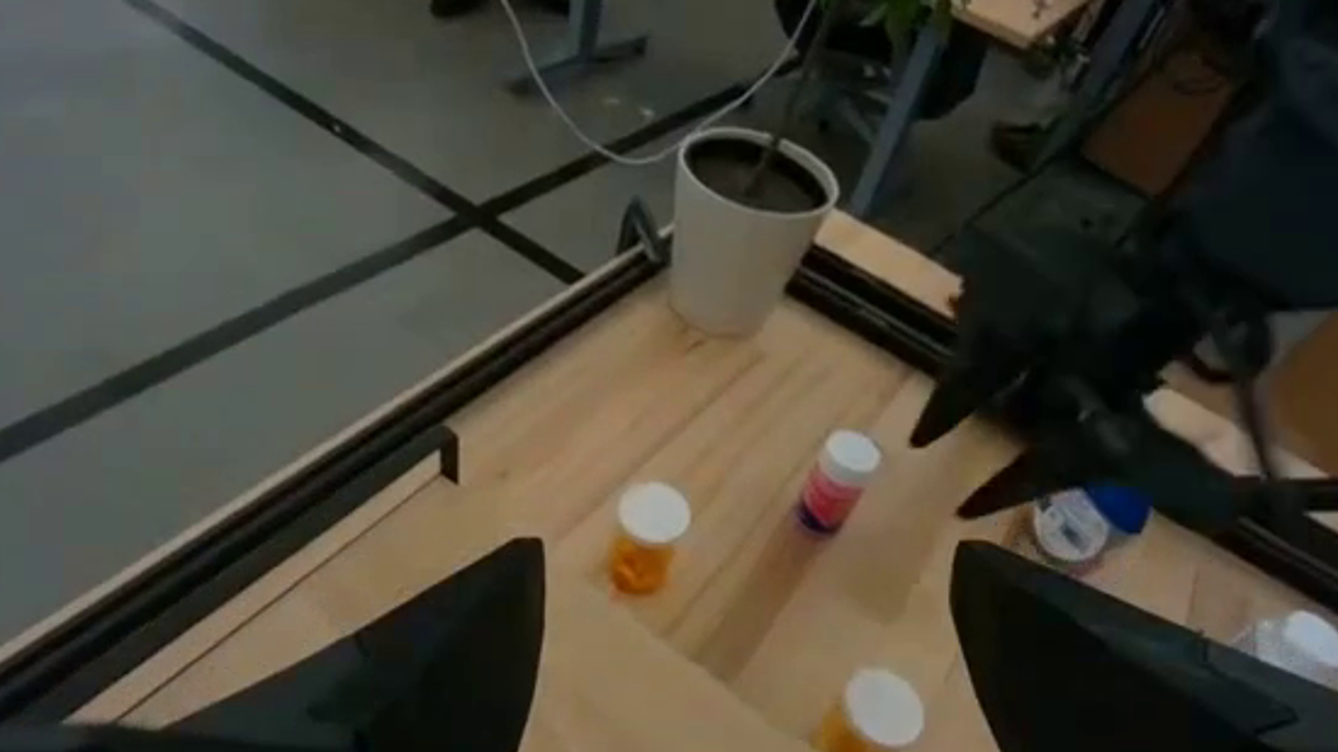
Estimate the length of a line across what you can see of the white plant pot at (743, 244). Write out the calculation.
True size ~ 11.5 cm
Edges: (675, 229), (814, 237)
Size in pixels = sqrt((814 - 675)**2 + (237 - 229)**2) = 139 px
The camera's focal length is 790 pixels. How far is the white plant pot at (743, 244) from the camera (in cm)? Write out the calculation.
Distance from the camera = focal length * true size / size in pixels = 790 * 11.5 / 139 = 65.4 cm
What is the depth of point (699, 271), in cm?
66.7
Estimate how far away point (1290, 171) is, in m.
0.236
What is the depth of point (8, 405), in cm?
144.9
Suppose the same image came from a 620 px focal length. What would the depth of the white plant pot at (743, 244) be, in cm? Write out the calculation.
Distance from the camera = focal length * true size / size in pixels = 620 * 11.5 / 139 = 51.3 cm
